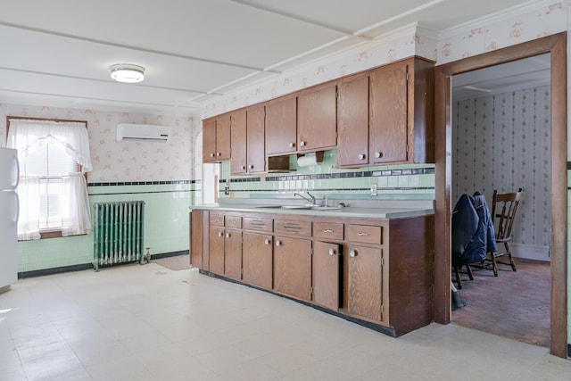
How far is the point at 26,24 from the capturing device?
297 cm

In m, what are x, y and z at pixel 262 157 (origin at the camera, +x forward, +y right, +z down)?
(4.79, -0.26, -0.38)

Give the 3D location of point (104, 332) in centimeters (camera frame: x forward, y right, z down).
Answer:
(322, -139, 109)

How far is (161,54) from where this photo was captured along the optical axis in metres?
3.71

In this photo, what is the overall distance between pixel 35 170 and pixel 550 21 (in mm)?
5651

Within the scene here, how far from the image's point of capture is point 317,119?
4.03 metres

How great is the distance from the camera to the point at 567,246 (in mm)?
2646

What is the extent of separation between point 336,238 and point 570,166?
166cm

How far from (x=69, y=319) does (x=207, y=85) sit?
282 centimetres

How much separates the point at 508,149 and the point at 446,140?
3283 millimetres

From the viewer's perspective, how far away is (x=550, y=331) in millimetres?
2852

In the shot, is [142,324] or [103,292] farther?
[103,292]

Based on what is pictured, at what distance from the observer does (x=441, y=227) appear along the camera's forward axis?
10.9 ft

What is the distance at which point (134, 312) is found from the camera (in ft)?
12.2

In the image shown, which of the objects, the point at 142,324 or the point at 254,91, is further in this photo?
the point at 254,91

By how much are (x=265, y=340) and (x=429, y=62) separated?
96.8 inches

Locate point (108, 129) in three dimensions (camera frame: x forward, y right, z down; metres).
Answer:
(5.99, -2.53, -0.87)

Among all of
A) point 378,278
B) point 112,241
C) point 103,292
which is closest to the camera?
point 378,278

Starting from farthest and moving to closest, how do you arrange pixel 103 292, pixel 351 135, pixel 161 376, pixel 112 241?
pixel 112 241
pixel 103 292
pixel 351 135
pixel 161 376

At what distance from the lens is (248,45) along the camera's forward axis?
11.5ft

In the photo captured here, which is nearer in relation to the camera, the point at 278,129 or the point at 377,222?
the point at 377,222

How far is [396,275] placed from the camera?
121 inches

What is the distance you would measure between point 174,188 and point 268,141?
8.29ft
